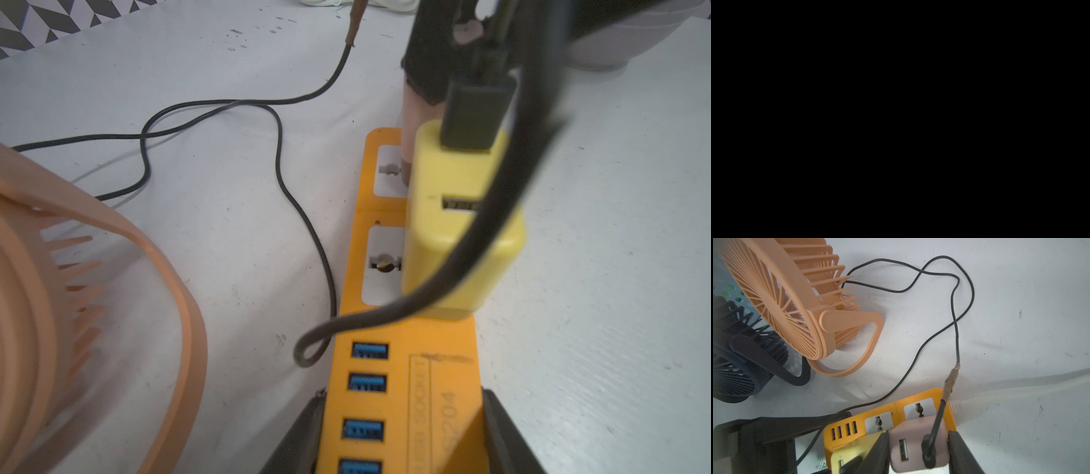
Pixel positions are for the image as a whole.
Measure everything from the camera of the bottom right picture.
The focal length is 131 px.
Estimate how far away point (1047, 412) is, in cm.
15.1
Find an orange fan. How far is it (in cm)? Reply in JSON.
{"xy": [780, 293], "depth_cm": 11.7}
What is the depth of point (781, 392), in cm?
23.4
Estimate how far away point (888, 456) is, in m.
0.077
